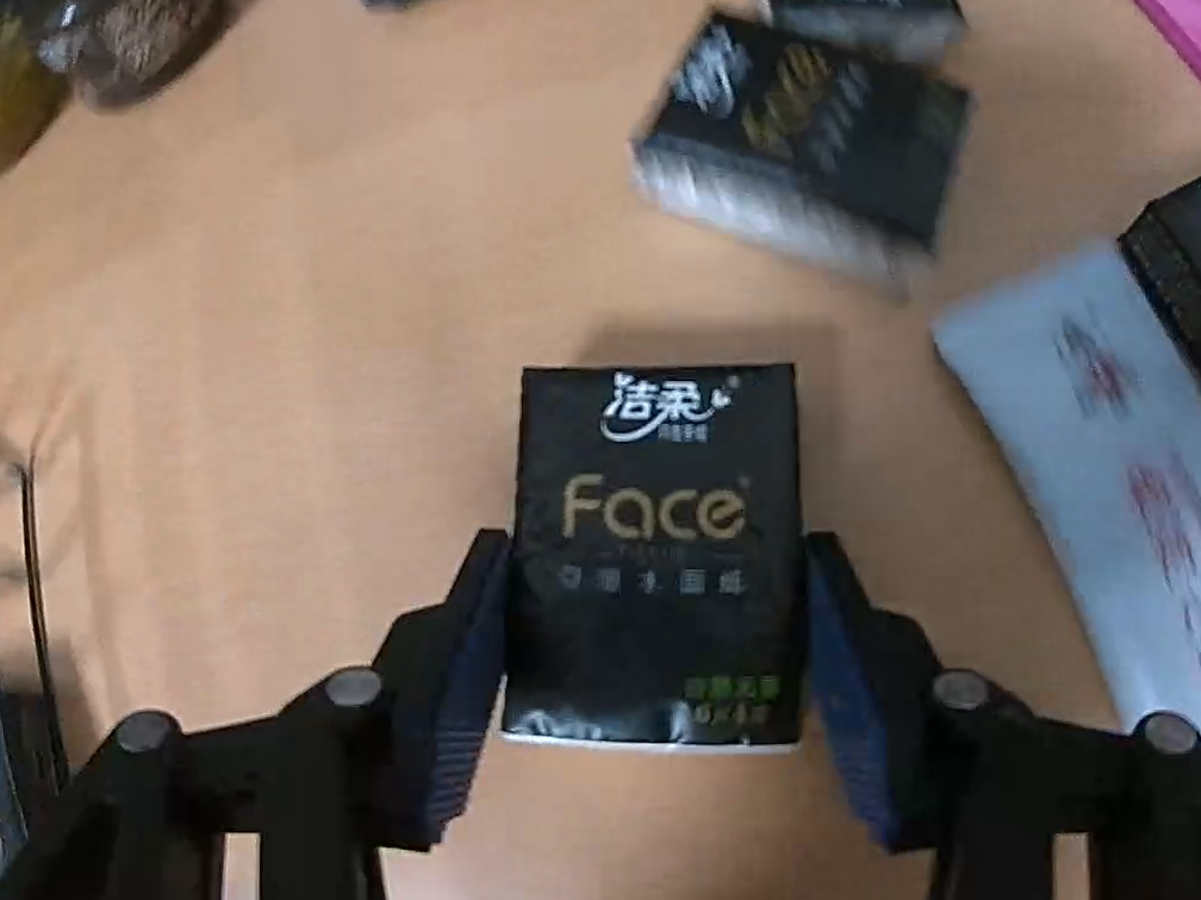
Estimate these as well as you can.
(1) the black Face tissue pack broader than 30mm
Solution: Yes.
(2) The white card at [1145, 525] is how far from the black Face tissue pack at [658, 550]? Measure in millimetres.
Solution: Roughly 96mm.
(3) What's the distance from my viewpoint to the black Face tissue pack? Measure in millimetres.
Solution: Roughly 110mm.
